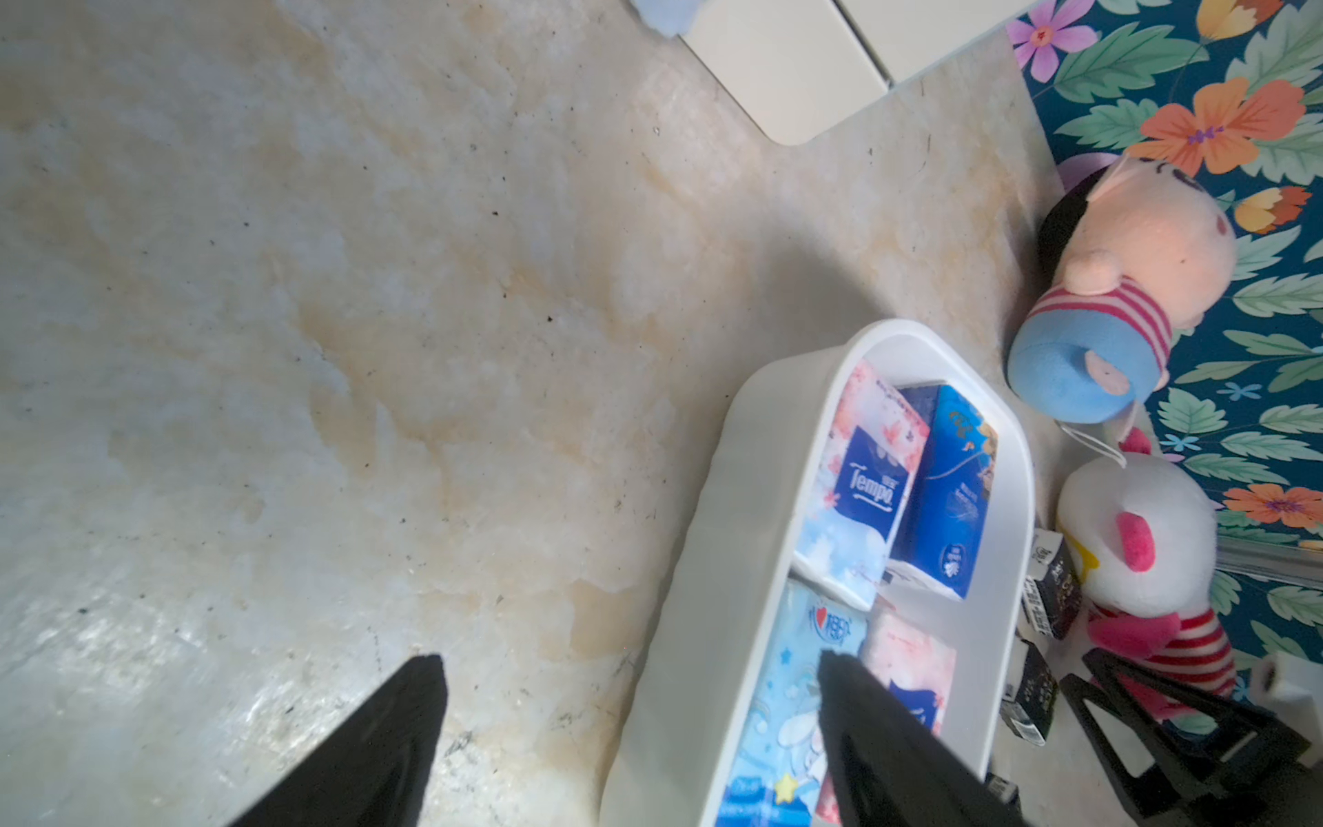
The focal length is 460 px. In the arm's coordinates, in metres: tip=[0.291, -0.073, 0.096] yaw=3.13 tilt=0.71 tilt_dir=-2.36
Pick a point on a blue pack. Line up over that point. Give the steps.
Blue pack: at (934, 553)
Spot straight below the gripper: (523, 569)
Offset right in the image ≈ 0.145 m
Offset up in the image ≈ 0.001 m
Image right, in the arm's axes = (cos(yaw), sin(yaw)) = (cos(3.13), sin(3.13)) = (-1.000, 0.012)
Image up, in the arm's axes = (-sin(yaw), cos(yaw)) = (-0.012, -1.000)
Move = offset right · image right + offset up · image up = 0.145 · (-1.000, 0.012) + 0.001 · (-0.012, -1.000) = (-0.145, 0.001) m
Target = tip + move = (0.291, -0.073) + (-0.145, 0.001) = (0.146, -0.072) m
Distance to move = √((-0.145)² + 0.001²) = 0.145 m
Lined up to begin with (within 0.02 m)? 0.145 ≥ 0.02, so no
